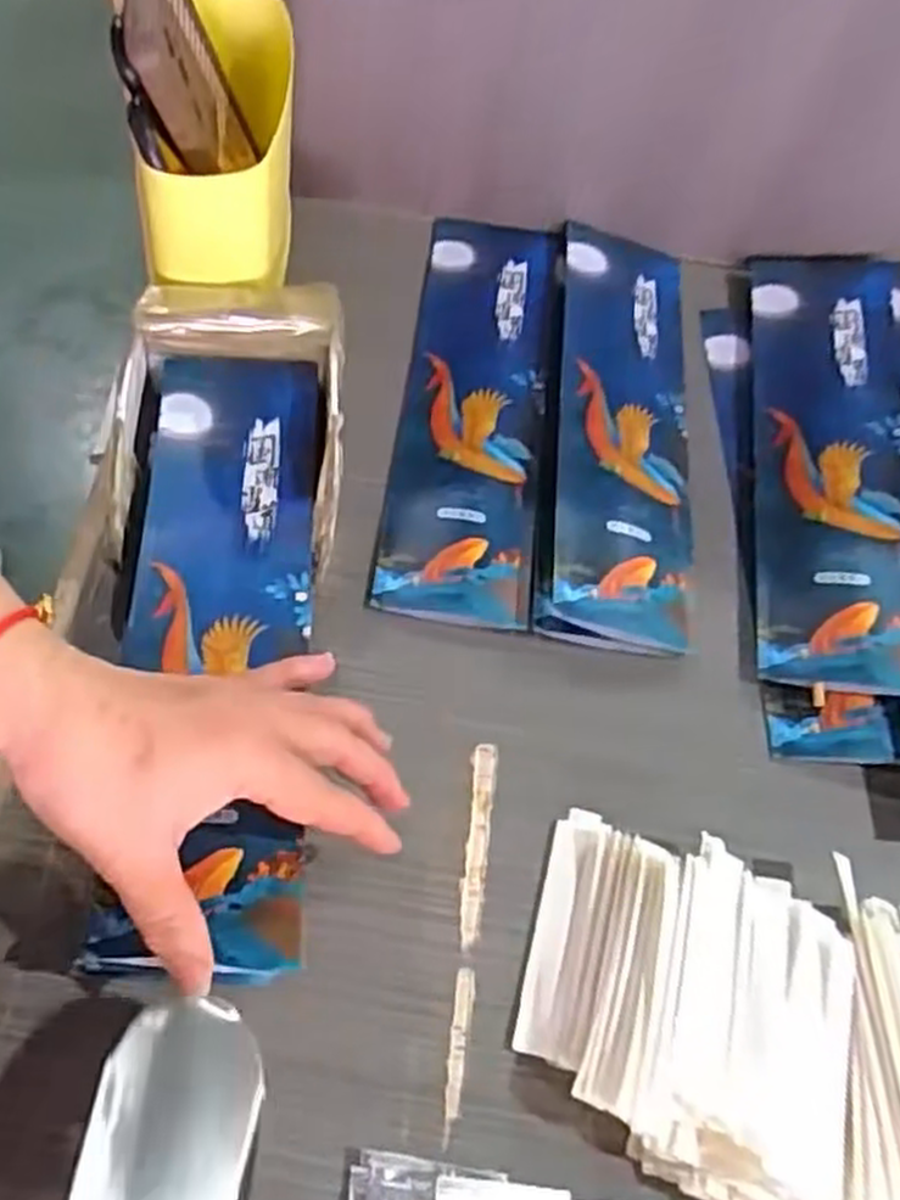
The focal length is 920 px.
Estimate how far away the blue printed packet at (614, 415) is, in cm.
49.0
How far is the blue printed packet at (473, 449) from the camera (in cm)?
50.4
